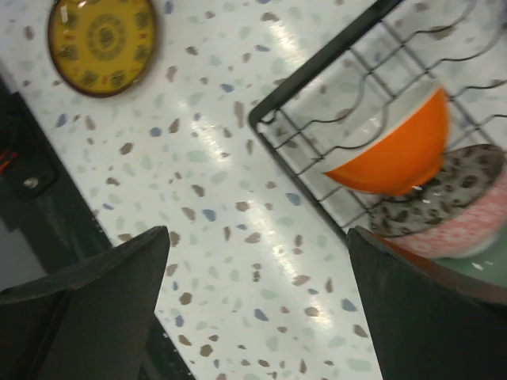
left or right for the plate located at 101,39 left
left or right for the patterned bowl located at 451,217 right
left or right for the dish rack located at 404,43 right
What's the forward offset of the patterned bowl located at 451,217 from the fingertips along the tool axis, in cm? 4.0 cm
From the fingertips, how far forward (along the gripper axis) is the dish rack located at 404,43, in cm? 23.9 cm
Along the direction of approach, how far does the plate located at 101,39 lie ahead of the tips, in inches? 12.2 in
